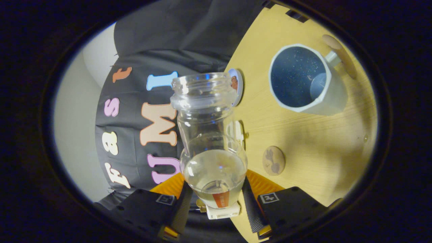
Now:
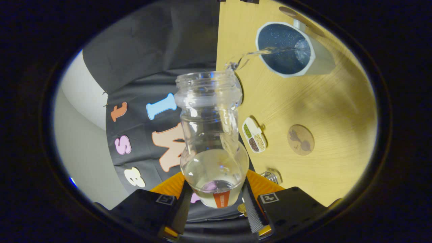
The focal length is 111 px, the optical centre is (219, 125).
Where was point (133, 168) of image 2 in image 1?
[112, 132]
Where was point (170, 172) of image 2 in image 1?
[146, 147]
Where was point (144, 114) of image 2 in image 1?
[143, 84]
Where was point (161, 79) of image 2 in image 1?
[173, 56]
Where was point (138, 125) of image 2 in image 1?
[133, 91]
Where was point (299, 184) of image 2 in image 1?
hidden
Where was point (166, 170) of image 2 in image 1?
[144, 143]
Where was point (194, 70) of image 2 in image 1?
[207, 59]
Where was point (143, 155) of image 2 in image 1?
[127, 123]
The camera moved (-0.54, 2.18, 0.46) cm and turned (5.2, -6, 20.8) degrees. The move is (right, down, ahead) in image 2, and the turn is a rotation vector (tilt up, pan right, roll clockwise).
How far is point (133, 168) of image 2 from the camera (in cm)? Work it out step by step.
In image 1: (112, 132)
Lens distortion: too large to triangulate
Depth: about 69.6 cm
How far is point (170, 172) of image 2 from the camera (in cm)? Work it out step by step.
In image 1: (146, 147)
Lens distortion: too large to triangulate
Depth: about 68.3 cm
